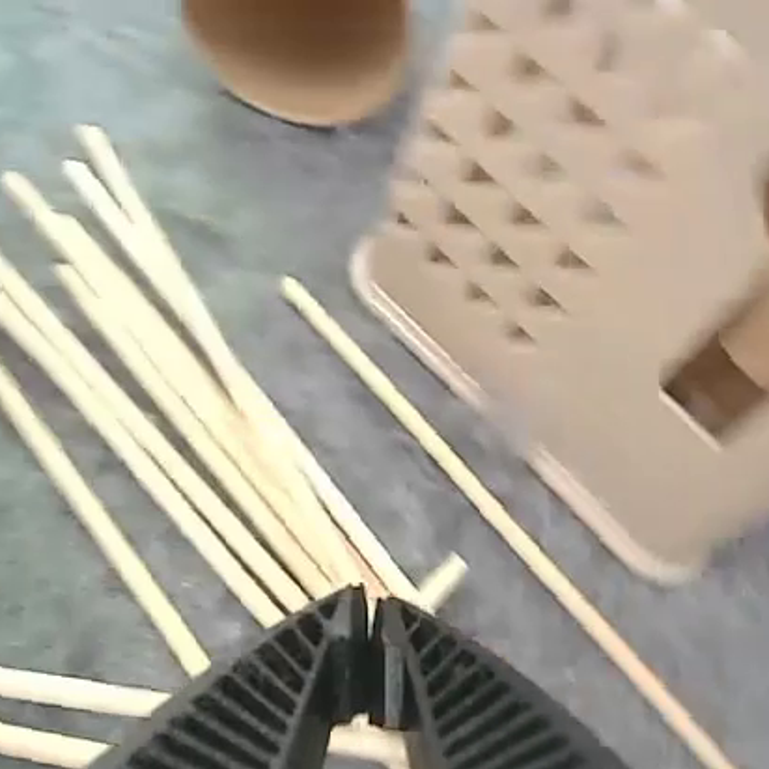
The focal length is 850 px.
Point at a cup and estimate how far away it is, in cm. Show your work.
Location: (299, 45)
Opposite edges: (209, 64), (405, 64)
Size in the image = 405 − 209 = 196 px
Actual size ≈ 6.8 cm
Depth = focal length × actual size / size in the image = 850 × 6.8 / 196 = 29.5 cm
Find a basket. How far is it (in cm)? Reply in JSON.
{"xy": [663, 280], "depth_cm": 19.6}
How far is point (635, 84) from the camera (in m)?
0.174
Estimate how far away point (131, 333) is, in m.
0.228
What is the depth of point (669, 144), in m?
0.177
